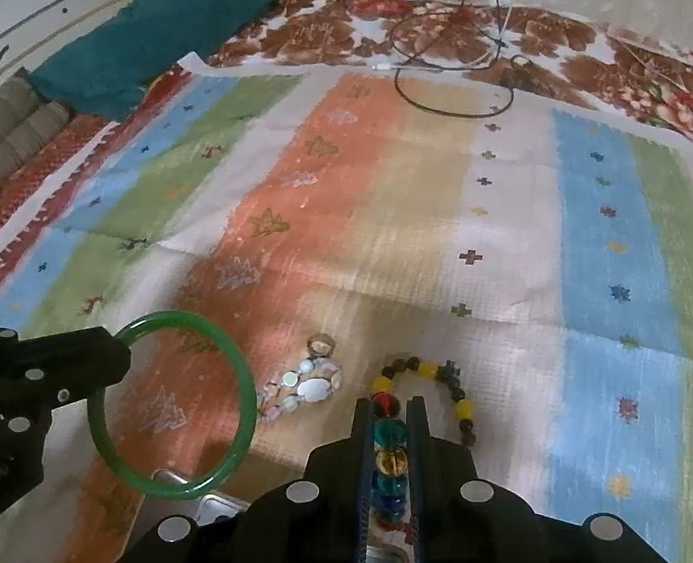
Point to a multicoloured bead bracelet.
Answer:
(388, 447)

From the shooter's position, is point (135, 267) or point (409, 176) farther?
point (409, 176)

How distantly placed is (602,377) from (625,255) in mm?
149

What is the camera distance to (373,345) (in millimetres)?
303

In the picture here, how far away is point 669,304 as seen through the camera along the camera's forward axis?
296 mm

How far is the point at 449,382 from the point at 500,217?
18.4cm

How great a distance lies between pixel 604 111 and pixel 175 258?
63.3 centimetres

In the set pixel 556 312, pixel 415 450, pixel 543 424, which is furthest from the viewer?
pixel 556 312

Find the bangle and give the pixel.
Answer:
(246, 406)

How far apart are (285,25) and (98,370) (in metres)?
0.84

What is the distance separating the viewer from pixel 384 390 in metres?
0.28

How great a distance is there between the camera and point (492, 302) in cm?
31.6

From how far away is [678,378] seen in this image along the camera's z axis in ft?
0.82

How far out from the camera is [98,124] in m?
0.60

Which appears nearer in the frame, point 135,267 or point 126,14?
point 135,267

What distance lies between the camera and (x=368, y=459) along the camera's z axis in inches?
3.66

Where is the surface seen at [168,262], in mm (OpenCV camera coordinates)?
(-169, -20, 369)

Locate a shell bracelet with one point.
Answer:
(310,389)

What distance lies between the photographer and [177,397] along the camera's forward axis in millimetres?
281

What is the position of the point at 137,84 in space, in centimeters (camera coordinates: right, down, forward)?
(-38.6, -35.7, 62.3)

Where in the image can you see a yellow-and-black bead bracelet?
[459,406]
